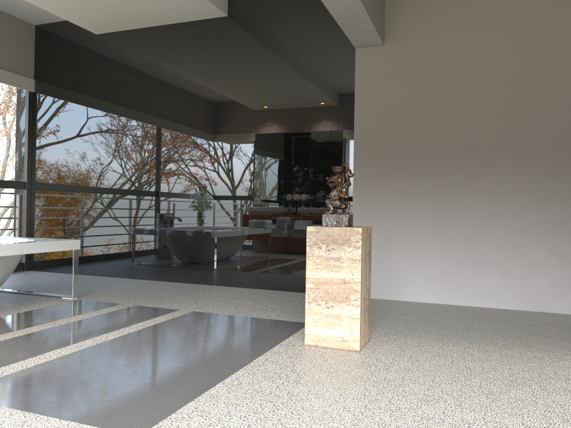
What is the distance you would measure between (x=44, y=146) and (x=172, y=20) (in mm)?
2230

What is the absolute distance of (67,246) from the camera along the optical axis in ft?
13.5

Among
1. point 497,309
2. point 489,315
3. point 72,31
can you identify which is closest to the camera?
point 489,315

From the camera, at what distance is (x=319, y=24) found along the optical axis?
15.5ft

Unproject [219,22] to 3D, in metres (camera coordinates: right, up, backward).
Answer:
(-0.68, 1.94, -5.13)

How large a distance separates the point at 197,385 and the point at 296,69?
135 inches

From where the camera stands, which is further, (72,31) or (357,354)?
(72,31)

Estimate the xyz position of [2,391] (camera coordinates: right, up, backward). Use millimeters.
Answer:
(-1191, -768, -2081)

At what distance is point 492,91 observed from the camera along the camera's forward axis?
418 centimetres

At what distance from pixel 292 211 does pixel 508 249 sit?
194 centimetres

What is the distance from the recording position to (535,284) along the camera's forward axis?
405 cm

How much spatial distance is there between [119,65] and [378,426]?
4991 millimetres

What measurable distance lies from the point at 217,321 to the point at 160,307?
700 mm

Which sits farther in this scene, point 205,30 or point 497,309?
point 205,30

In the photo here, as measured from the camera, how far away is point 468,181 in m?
4.24

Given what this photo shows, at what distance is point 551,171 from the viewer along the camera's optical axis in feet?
13.2

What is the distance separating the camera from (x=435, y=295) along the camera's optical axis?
433 centimetres

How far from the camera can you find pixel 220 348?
2800mm

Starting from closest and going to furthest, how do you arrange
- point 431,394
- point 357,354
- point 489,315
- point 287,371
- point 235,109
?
1. point 431,394
2. point 287,371
3. point 357,354
4. point 489,315
5. point 235,109

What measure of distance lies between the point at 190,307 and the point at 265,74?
241cm

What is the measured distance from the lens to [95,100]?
18.7 feet

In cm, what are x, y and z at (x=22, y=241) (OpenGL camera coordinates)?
(-228, -28, -428)

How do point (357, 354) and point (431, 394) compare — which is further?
point (357, 354)
